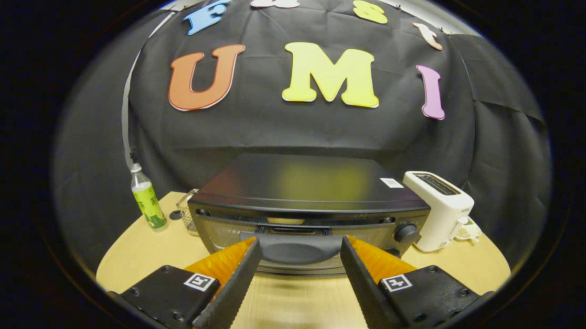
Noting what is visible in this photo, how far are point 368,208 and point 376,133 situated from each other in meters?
0.464

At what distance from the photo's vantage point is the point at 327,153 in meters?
0.549

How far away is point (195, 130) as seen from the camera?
1.644ft

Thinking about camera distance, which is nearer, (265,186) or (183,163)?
(265,186)

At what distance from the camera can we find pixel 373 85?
1.670 ft

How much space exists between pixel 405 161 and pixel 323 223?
59.4cm

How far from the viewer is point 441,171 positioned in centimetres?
60.2

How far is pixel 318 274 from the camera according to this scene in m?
0.228

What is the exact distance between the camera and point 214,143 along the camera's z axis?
0.519 meters

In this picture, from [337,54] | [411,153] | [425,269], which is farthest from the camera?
[411,153]

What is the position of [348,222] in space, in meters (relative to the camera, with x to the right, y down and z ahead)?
(0.063, 0.075, 0.173)

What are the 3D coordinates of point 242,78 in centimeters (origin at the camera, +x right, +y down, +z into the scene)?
(-17.4, -33.4, 48.1)

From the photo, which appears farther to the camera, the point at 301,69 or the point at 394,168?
the point at 394,168

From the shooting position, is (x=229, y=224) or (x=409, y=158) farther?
(x=409, y=158)

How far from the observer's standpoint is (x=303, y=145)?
540mm

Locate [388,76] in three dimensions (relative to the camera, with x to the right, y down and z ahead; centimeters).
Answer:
(36.7, -41.2, 49.8)

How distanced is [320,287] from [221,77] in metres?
0.719

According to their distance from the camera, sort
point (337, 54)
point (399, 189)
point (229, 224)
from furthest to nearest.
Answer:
point (337, 54), point (399, 189), point (229, 224)

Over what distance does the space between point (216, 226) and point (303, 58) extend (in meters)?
0.613

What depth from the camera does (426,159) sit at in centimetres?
58.3

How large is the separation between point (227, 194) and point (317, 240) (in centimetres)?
12.4

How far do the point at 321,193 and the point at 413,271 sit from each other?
0.160 metres

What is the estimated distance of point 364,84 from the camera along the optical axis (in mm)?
508
